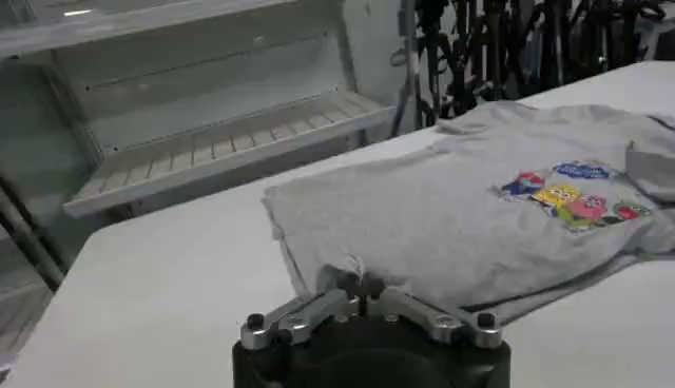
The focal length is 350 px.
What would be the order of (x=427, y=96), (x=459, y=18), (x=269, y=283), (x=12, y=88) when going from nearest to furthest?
(x=269, y=283), (x=12, y=88), (x=459, y=18), (x=427, y=96)

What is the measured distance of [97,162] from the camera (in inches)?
43.42

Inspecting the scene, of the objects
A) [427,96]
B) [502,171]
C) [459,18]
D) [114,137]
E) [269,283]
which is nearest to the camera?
[269,283]

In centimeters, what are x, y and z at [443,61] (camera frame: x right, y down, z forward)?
(35.6, -46.5, 117.7)

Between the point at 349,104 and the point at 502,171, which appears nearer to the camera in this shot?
the point at 502,171

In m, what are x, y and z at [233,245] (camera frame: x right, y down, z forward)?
(-0.131, 0.058, 0.435)

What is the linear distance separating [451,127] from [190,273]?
1.619ft

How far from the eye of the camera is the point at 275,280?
1.184ft

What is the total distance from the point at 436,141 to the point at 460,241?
0.901 feet

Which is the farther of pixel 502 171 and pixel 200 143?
pixel 200 143

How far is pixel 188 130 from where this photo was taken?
1.206 metres

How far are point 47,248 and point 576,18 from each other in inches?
74.79

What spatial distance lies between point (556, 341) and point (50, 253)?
0.958 meters

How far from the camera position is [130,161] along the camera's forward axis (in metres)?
1.047

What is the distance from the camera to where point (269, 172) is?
132.9 cm

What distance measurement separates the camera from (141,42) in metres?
1.063

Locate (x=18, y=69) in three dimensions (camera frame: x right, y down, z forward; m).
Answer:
(-0.815, -0.329, 0.881)

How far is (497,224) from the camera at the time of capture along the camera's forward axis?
37.4cm

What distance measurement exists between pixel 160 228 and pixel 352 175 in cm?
29.4

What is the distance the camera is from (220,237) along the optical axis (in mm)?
455

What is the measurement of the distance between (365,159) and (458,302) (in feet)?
1.121

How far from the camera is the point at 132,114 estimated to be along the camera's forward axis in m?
1.126
